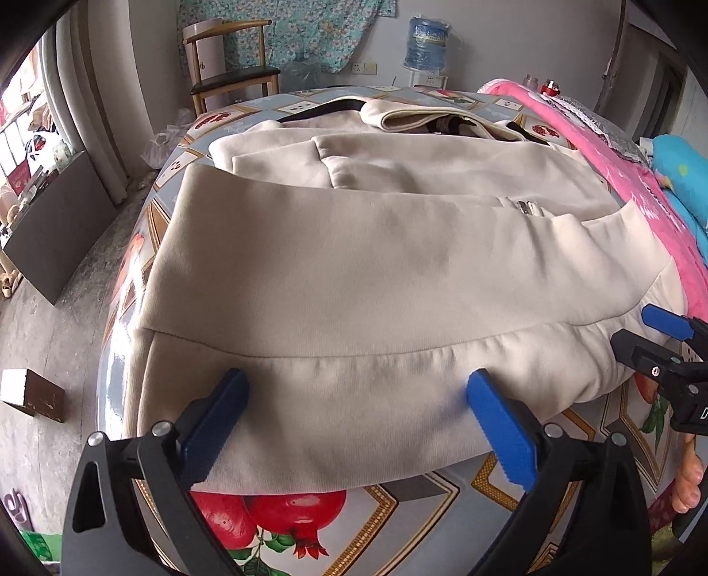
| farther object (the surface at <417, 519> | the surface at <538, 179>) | The surface at <538, 179>. |
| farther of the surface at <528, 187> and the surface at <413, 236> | The surface at <528, 187>. |
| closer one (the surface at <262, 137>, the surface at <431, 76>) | The surface at <262, 137>. |
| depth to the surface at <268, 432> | 9.3 centimetres. |
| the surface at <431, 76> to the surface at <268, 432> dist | 191.1 centimetres. |
